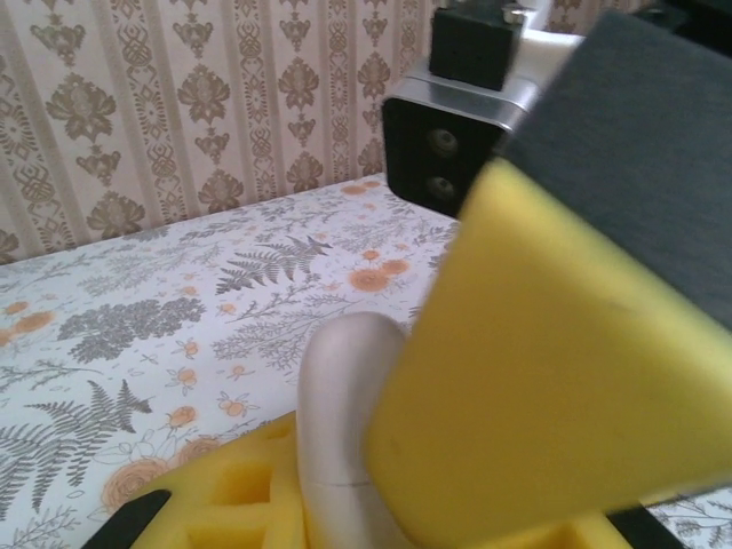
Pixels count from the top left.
Input: In this image, is the point at [375, 37] over 500 mm away from the camera?
Output: yep
Input: what depth is the charging case located at [343, 389] at
(Unit: mm)
Output: approximately 62 mm
Input: How far is the point at [203, 26] to the point at [411, 275]? (Unit: mm)
Output: approximately 398 mm
Input: Which of the point at [682, 479] and the point at [158, 311] is the camera farther from?
Output: the point at [158, 311]
Input: Is the point at [421, 222] or the point at [272, 291] the nearer one?
Output: the point at [272, 291]
Input: How far do you reckon the charging case located at [343, 389] is from the point at [682, 479]? (Unit: mm)
Output: approximately 40 mm
Input: Roughly how far is the point at [158, 311] from the point at [421, 222] in the actual scene? (Unit: mm)
Output: approximately 356 mm
